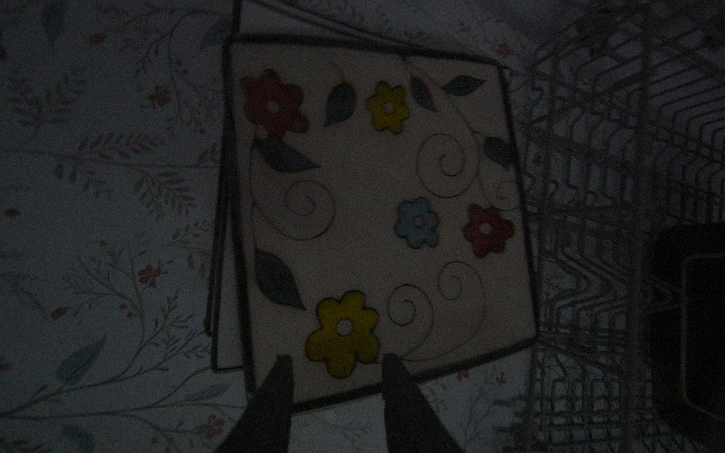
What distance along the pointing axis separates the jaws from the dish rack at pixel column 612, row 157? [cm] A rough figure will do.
23
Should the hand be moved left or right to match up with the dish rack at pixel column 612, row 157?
right
